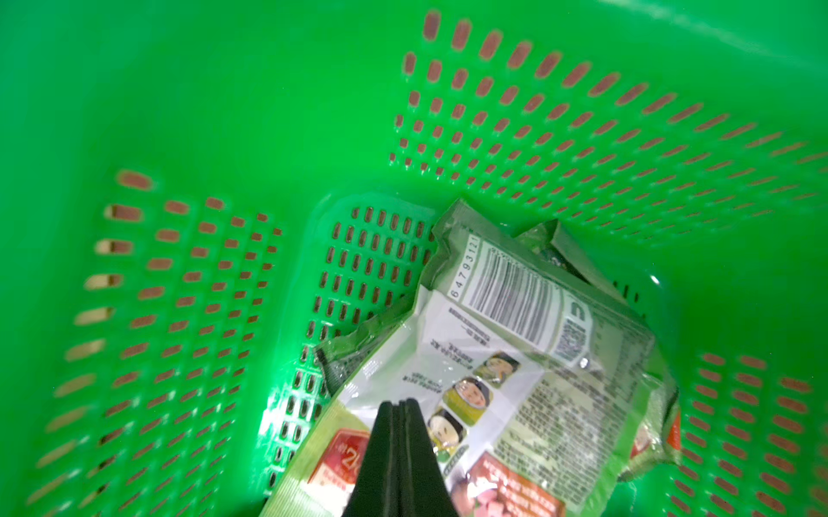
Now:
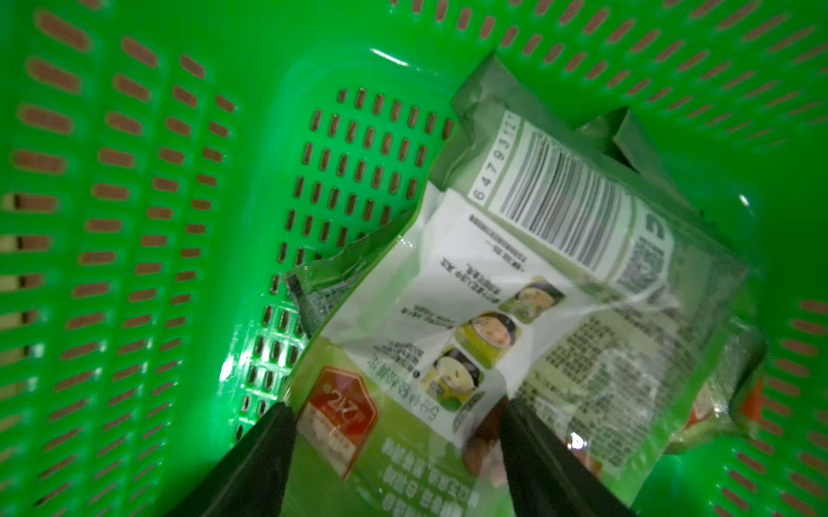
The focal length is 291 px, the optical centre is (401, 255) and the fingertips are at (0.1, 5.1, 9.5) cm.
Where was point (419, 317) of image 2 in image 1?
[415, 382]
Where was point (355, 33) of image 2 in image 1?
[369, 177]
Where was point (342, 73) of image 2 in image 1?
[355, 198]
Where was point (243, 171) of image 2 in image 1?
[285, 273]
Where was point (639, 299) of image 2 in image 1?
[573, 364]
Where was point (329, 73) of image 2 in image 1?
[350, 201]
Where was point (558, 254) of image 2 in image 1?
[511, 334]
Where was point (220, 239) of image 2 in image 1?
[267, 324]
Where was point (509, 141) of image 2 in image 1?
[473, 256]
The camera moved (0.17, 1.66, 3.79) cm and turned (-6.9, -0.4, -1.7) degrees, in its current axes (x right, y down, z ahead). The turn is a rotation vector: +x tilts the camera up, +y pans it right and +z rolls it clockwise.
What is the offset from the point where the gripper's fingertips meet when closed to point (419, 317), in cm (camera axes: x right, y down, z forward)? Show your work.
Same point in image 1: (415, 382)
Lens distortion: small, but non-square pixels can throw off triangulation
Estimated depth ≈ 8.2 cm
Right of the camera = (x − centre x) × depth / focal length = (419 − 401) × 8.2 / 291 = 0.5 cm
Down from the camera = (y − centre y) × depth / focal length = (317 − 255) × 8.2 / 291 = 1.7 cm
From the fingertips = (right, down, depth) − fingertips = (0.5, 1.7, 8.2) − (0.1, 5.1, 9.5) = (0.4, -3.4, -1.3) cm
Would closing now pinch that exact spot? no
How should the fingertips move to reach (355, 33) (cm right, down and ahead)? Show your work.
Same point in image 1: (369, 177)
Lens distortion: small
With the camera's turn undone = (369, 177) rotated by (6.9, 0.4, 1.7) degrees = (373, 137)
Parallax in y = 137 − 33 = 104 px
Pixels from centre = 137 − 255 = -118 px
Depth = (focal length × move down − pixels from centre × move ahead) / parallax = (291 × 1.66 − (-118) × 3.79) / 104 = (483.06 − (-447.22)) / 104 = 930.28 / 104 = 8.9 cm
Right of the camera ≈ -1.4 cm
Down from the camera ≈ -6.4 cm
From the fingertips = (right, down, depth) − fingertips = (-1.4, -6.4, 8.9) − (0.1, 5.1, 9.5) = (-1.5, -11.5, -0.6) cm
Would closing now pinch that exact spot? no
